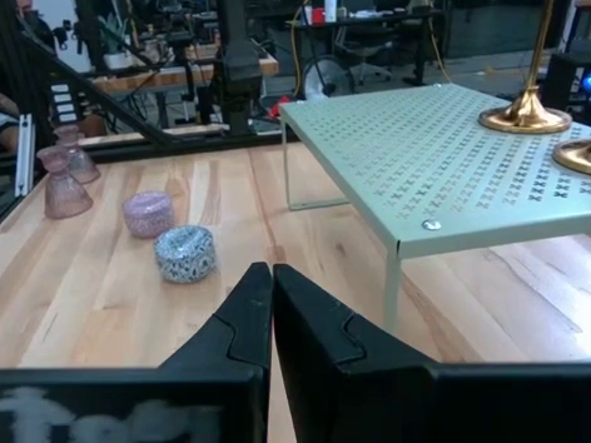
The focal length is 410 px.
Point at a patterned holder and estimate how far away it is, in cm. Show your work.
Location: (184, 244)
Opposite edges: (180, 226), (189, 282)
Size in the image = sqrt((189 - 180)^2 + (282 - 226)^2) = 57 px
Actual size ≈ 5.8 cm
Distance = focal length * actual size / size in the image = 410 * 5.8 / 57 = 41.7 cm
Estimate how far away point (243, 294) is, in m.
0.08
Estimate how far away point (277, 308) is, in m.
0.09
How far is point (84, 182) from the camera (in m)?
0.67
